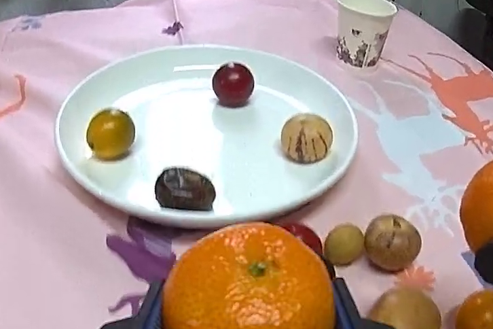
Reading the photo as a north-up map, which of the paper cup @ (365, 30) or the striped tan fruit @ (305, 137) would you reach first when walking in from its southern edge?
The striped tan fruit.
With the origin at the dark chestnut-like fruit @ (185, 189) and x increasing to the right in the image, is the striped tan fruit @ (305, 137)'s x coordinate negative or positive?
Positive.
In the camera's image, would moving the yellow fruit @ (110, 134) straight to the left head it toward the striped tan fruit @ (305, 137)?
No.
With pixel x growing to the right, is the x of the red fruit @ (231, 84) minus the x of the paper cup @ (365, 30) positive or negative?
Negative.
Discarding the one that sits lower in the picture, which of the dark chestnut-like fruit @ (185, 189) or the paper cup @ (365, 30) is kept?
The paper cup.
If the rule is 'grab the dark chestnut-like fruit @ (185, 189) unless it is closer to the camera than the paper cup @ (365, 30)', should the dark chestnut-like fruit @ (185, 189) be grabbed?
No.
